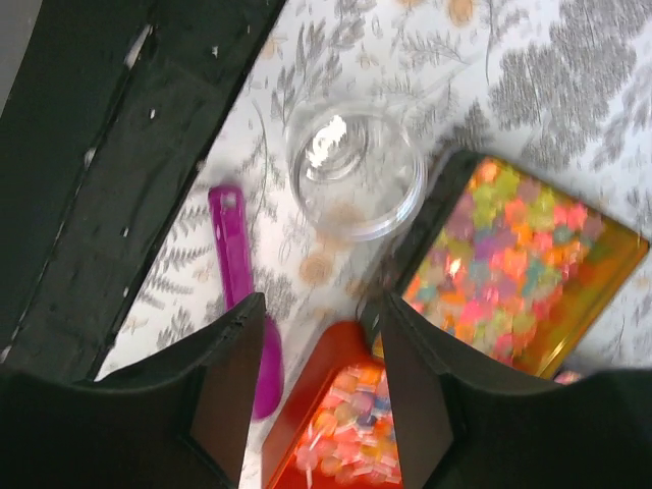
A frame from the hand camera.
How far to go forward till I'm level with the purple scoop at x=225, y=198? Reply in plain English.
The approach depth from the fingertips to the purple scoop at x=225, y=198 is about 0.124 m.
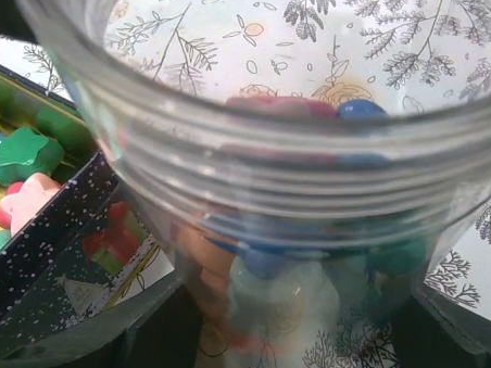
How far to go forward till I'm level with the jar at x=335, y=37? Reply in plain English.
The approach depth from the fingertips to the jar at x=335, y=37 is about 0.123 m.
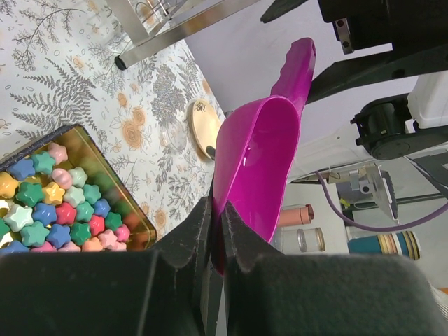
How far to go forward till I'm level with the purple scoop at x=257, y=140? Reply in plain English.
The approach depth from the fingertips to the purple scoop at x=257, y=140 is about 0.063 m.
